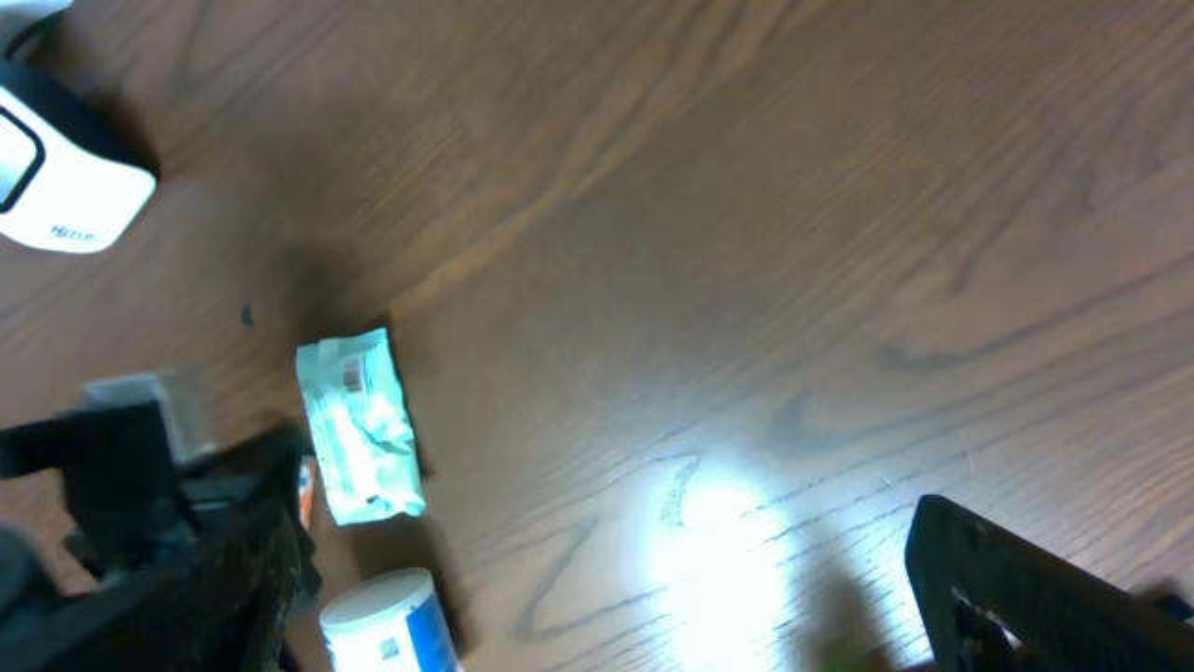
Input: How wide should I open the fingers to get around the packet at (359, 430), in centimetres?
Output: Close to 7 cm.
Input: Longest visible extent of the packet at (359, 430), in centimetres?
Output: Looks like 13 cm.
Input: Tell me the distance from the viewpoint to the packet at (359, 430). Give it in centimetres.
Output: About 41 cm.
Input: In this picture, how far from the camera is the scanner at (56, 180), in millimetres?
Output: Estimated at 397 mm.
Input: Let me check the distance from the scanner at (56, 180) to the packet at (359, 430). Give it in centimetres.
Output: approx 26 cm
